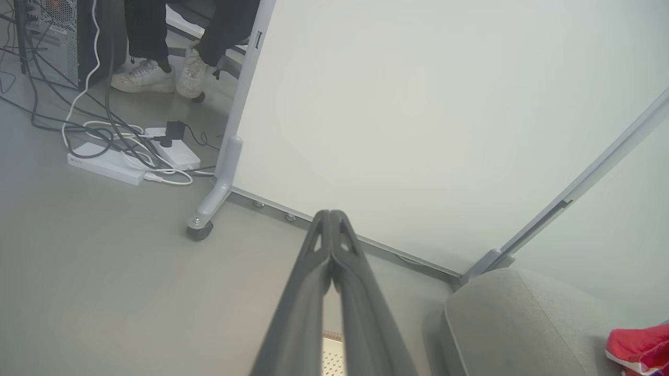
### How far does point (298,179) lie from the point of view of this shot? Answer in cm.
78.3 cm

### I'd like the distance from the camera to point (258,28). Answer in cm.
56.3 cm

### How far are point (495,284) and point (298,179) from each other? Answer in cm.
60.2 cm

